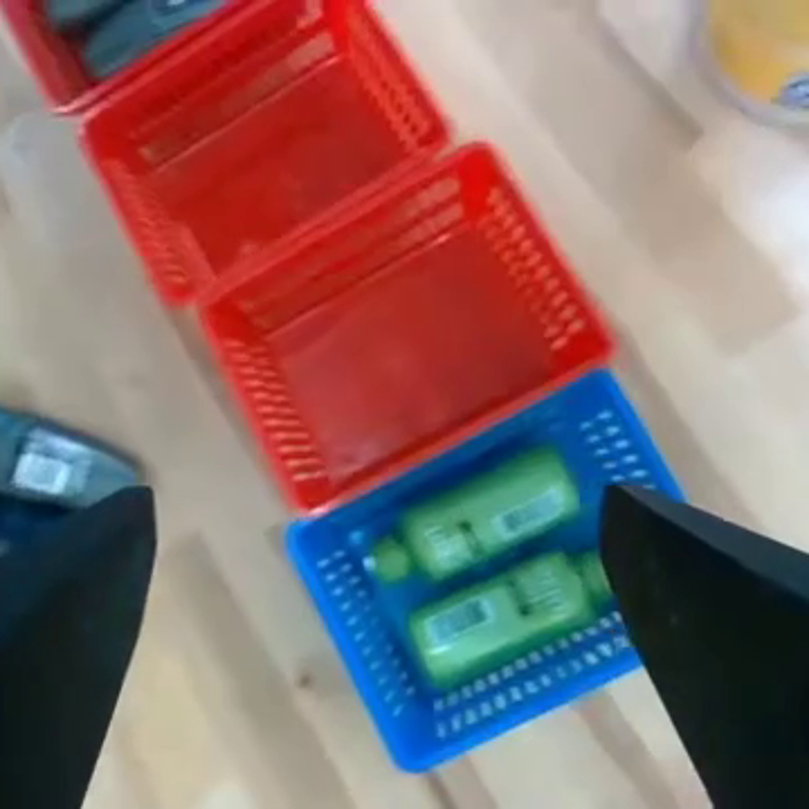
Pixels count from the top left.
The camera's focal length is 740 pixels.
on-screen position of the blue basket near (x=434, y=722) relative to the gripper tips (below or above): below
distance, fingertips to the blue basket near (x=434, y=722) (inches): 10
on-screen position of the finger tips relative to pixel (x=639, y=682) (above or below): above
